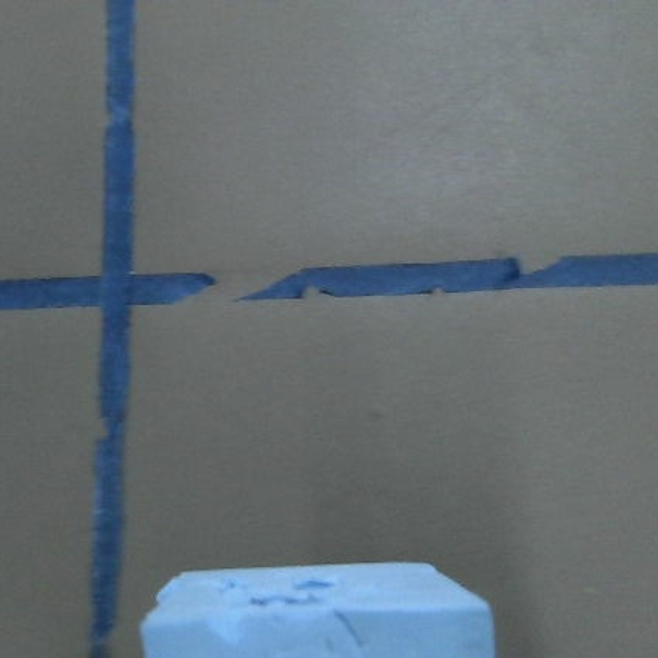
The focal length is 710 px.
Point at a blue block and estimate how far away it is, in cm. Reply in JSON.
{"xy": [321, 651], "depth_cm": 13.7}
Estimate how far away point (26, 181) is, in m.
0.239
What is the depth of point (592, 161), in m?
0.229
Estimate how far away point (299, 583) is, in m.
0.175
